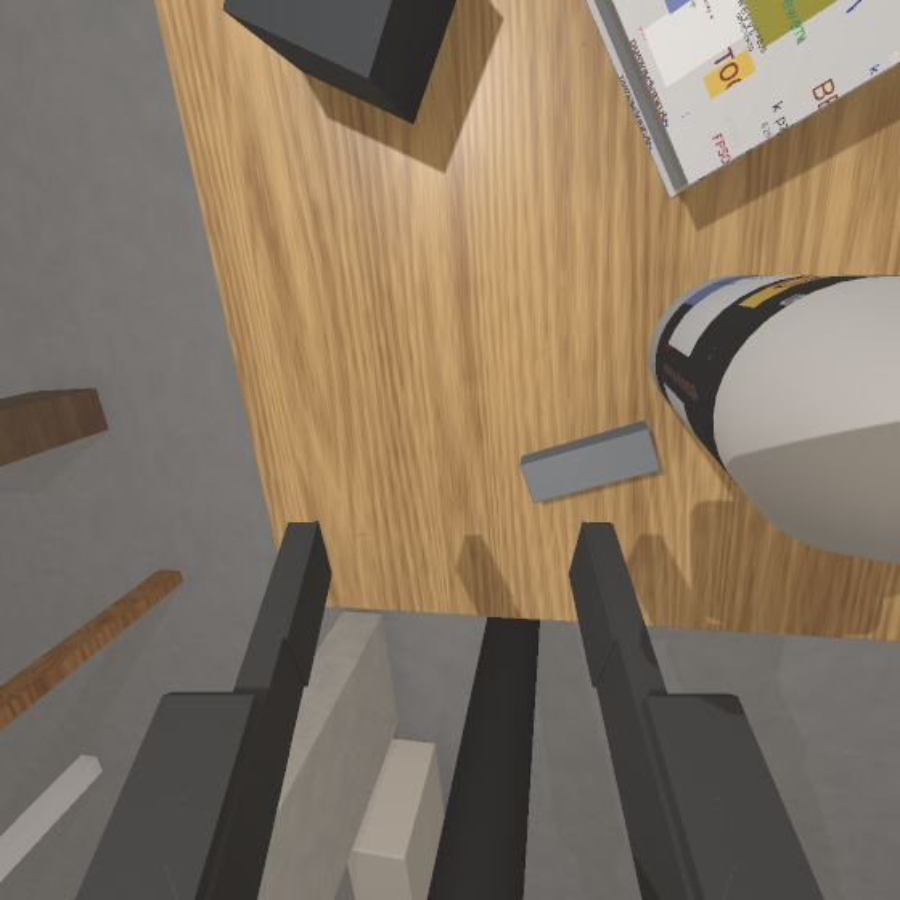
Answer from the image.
Q1. Compute the distance along the gripper's forward axis from the finger tips to the block at pixel (x=590, y=462). (Unit: metres) Roughly is fine. Digits only.
A1. 0.06

Q2. Left or right: which way must the jaws travel to line up with the bottle?
A2. right

Q3. If the gripper moves 0.09 m in the direction it points, is it still short of the point at (x=558, y=560), or not?
A3. No

Q4. Left/right offset of the point at (x=558, y=560) with respect to the end effector? (Unit: metres) Roughly is fine. Digits only. Positive means right.
A4. 0.05

Q5. The block at pixel (x=590, y=462) sideways from the fingers: how far? (Unit: metres) Roughly is fine. Digits only. Count right as positive.
A5. 0.06

Q6. how far is the point at (x=339, y=359) in front of gripper along the direction its pointing
(Unit: metres) Roughly is fine. Digits only.
A6. 0.11

Q7. What's the depth of the bottle in this frame? (Unit: metres) Roughly is fine. Digits only.
A7. 0.08

Q8. What's the lateral misalignment of the point at (x=339, y=359) relative to the jaws? (Unit: metres) Roughly is fine. Digits only. Positive means right.
A8. -0.05

